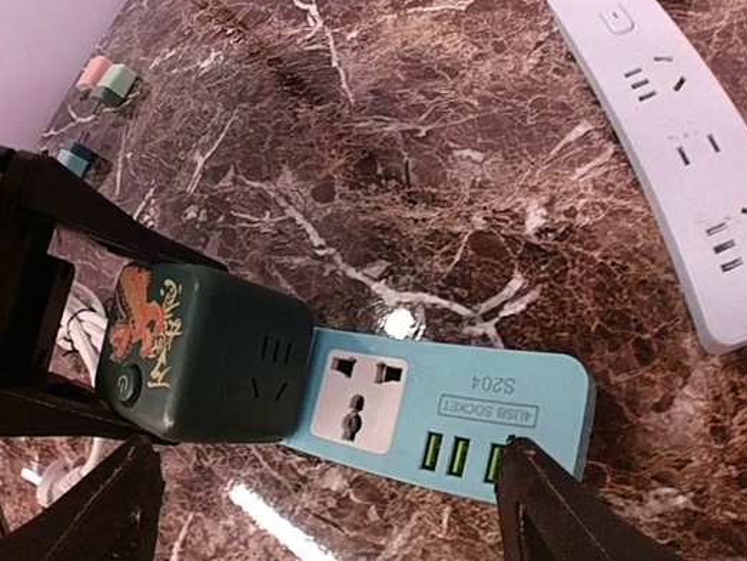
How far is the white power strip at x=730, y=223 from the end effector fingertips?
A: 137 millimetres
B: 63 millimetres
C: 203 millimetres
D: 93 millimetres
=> A
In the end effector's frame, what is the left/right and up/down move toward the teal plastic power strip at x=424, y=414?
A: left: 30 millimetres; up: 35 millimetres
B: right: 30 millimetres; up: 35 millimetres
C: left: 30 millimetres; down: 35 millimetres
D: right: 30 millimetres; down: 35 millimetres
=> D
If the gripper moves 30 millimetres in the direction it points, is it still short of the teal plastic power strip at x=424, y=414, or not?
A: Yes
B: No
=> A
